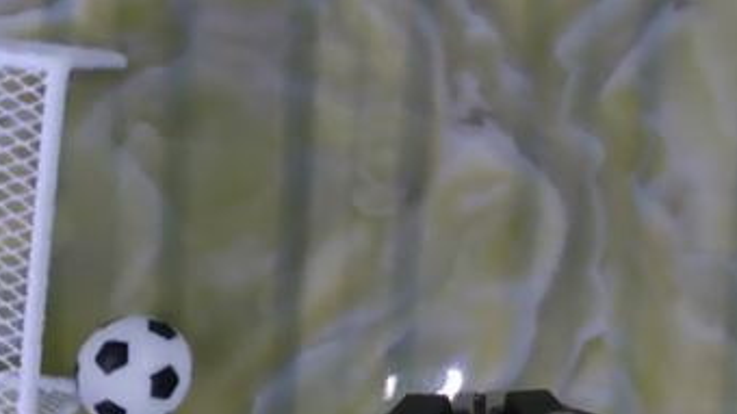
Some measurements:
Give me the depth of pixel [83, 350]. Answer: 326 millimetres
Distance between pixel [456, 246] and pixel [167, 384] please Answer: 104 millimetres
camera to pixel [456, 246] distance pls Answer: 342 millimetres
If you stretched a string from pixel [154, 358] straight to pixel [187, 122], how long would it be? Answer: 79 millimetres
